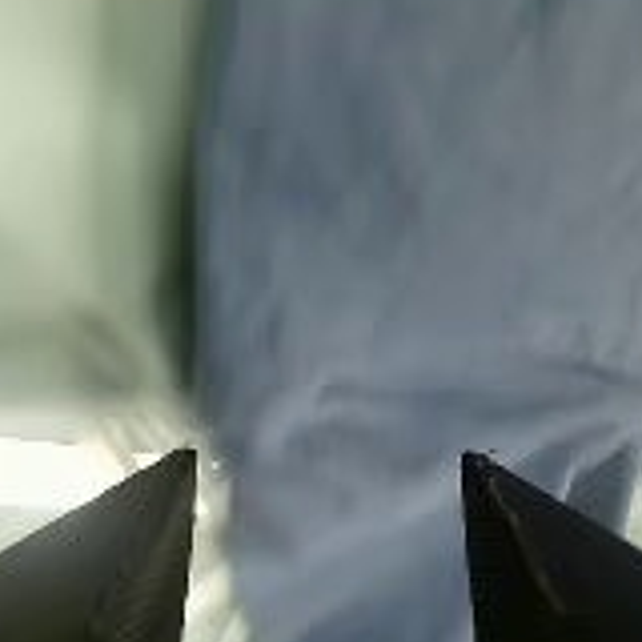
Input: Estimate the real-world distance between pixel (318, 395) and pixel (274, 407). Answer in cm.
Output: 1.2 cm.
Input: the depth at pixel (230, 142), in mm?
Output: 165 mm.
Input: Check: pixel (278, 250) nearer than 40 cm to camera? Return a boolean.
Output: True
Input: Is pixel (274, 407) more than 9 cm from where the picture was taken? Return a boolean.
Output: True
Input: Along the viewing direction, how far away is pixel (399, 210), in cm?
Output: 20.1 cm.
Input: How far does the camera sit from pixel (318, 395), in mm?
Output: 213 mm.
